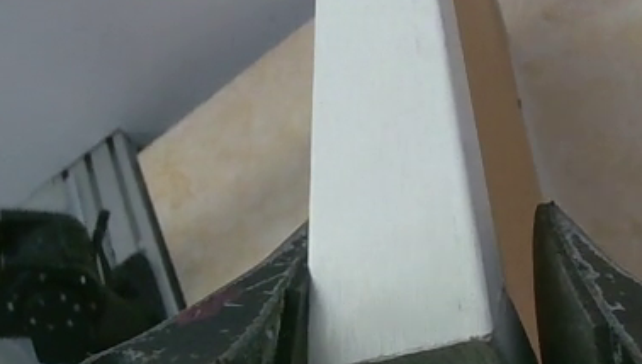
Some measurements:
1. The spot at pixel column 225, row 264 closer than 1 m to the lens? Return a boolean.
true
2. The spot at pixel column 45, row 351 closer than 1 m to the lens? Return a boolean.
true
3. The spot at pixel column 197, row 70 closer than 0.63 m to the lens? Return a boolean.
false
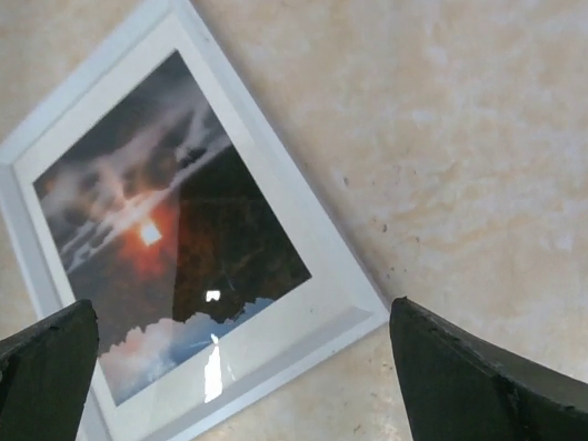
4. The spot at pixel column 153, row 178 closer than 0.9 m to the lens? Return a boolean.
true
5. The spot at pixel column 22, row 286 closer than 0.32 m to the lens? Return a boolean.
false
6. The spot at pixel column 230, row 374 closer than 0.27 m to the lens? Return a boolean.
false
